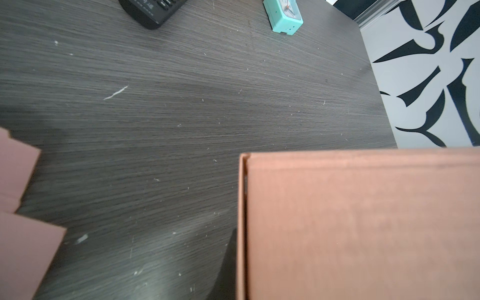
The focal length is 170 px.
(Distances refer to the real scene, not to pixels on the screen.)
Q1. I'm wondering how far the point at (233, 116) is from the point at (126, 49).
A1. 13.1 centimeters

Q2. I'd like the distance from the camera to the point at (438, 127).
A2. 47.9 centimeters

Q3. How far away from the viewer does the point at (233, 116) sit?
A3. 22.2 centimeters

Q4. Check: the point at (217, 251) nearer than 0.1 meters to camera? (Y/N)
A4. N

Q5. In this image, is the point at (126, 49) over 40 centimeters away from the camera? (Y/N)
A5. N

